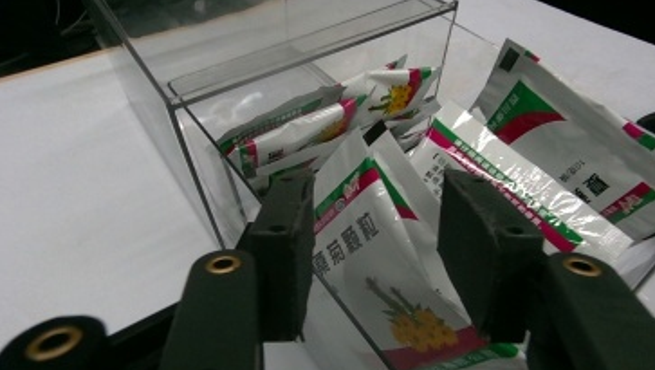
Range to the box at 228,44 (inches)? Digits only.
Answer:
13.3
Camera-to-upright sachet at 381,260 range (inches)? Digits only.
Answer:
4.2
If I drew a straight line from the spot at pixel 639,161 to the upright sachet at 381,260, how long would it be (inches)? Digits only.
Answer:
4.0
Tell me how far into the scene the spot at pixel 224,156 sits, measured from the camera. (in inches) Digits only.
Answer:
5.4
